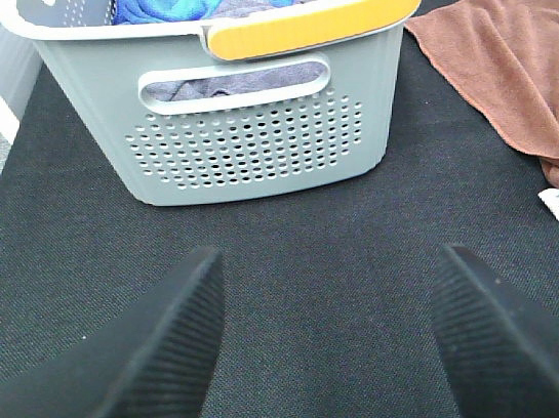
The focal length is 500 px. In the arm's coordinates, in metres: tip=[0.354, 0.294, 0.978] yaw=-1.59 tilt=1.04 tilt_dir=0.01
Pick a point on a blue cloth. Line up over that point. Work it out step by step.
Blue cloth: at (190, 1)
Going straight down, the gripper lands: below the picture
Error right in the picture ≈ -0.130 m
Error up in the picture ≈ 0.348 m
Picture right, in the arm's axes = (cos(yaw), sin(yaw)) = (cos(-1.59), sin(-1.59)) = (-0.019, -1.000)
Picture up, in the arm's axes = (-sin(yaw), cos(yaw)) = (1.000, -0.019)
Move = error right × picture right + error up × picture up = -0.130 × (-0.019, -1.000) + 0.348 × (1.000, -0.019) = (0.350, 0.123) m
Goal = tip + move = (0.354, 0.294) + (0.350, 0.123) = (0.704, 0.417) m
Distance to move = √(0.350² + 0.123²) = 0.371 m
Lined up to begin with (within 0.02 m)? 0.371 ≥ 0.02, so no
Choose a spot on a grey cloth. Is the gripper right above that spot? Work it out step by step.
Grey cloth: at (251, 3)
Going straight down, the gripper lands: below the picture
Error right in the picture ≈ -0.075 m
Error up in the picture ≈ 0.352 m
Picture right, in the arm's axes = (cos(yaw), sin(yaw)) = (cos(-1.59), sin(-1.59)) = (-0.019, -1.000)
Picture up, in the arm's axes = (-sin(yaw), cos(yaw)) = (1.000, -0.019)
Move = error right × picture right + error up × picture up = -0.075 × (-0.019, -1.000) + 0.352 × (1.000, -0.019) = (0.353, 0.068) m
Goal = tip + move = (0.354, 0.294) + (0.353, 0.068) = (0.707, 0.362) m
Distance to move = √(0.353² + 0.068²) = 0.359 m
Lined up (within 0.02 m)? 0.359 ≥ 0.02, so no
